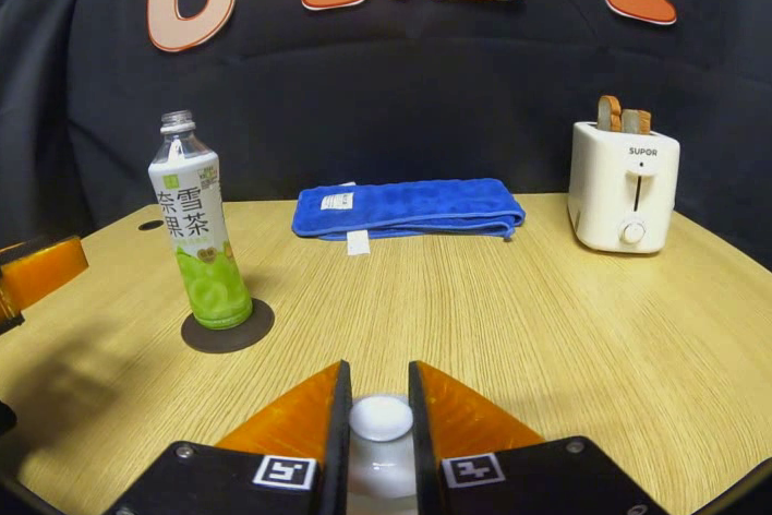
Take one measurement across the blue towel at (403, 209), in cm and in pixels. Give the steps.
Real span ≈ 39.0 cm
Opposite edges: (295, 210), (520, 208)
Span in the image = √((520 - 295)² + (210 - 208)²) = 225 px
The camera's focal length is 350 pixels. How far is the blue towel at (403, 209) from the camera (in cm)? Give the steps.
Depth = focal length × real span / span in the image = 350 × 39.0 / 225 = 60.7 cm
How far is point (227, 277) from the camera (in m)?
0.29
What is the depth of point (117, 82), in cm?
68.3
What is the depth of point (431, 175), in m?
0.67
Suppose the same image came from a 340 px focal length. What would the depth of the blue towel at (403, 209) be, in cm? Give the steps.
Depth = focal length × real span / span in the image = 340 × 39.0 / 225 = 58.9 cm
